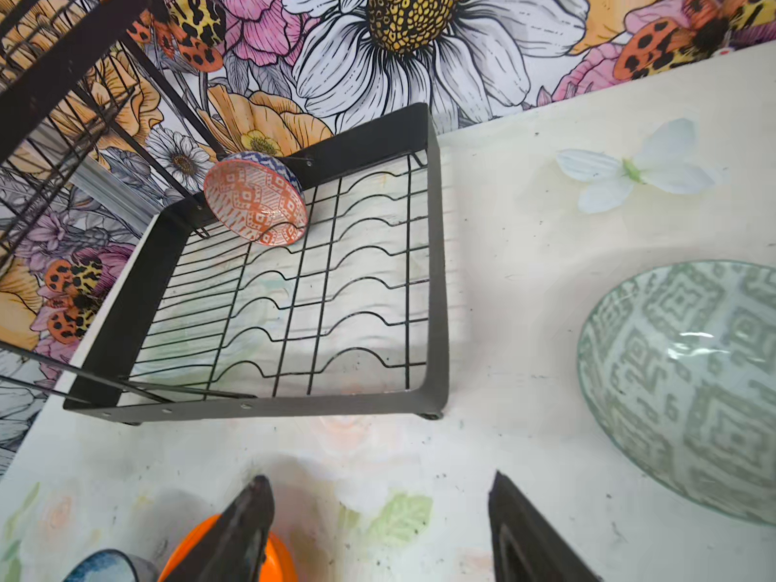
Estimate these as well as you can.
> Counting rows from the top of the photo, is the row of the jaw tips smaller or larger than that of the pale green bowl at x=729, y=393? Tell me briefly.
The row number is larger for the jaw tips.
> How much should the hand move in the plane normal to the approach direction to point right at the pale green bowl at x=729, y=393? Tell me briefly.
Shift 21.0cm right and 4.5cm down.
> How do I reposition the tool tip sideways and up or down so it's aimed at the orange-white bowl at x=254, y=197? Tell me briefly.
14.7cm left and 2.0cm up, then it's aligned.
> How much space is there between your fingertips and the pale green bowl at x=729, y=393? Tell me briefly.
It measures 23.4cm.
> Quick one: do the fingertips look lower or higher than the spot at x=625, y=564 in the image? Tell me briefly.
In the image, the fingertips appear higher than the spot at x=625, y=564.
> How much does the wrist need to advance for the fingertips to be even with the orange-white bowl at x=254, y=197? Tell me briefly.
The orange-white bowl at x=254, y=197 is 32.3cm ahead.
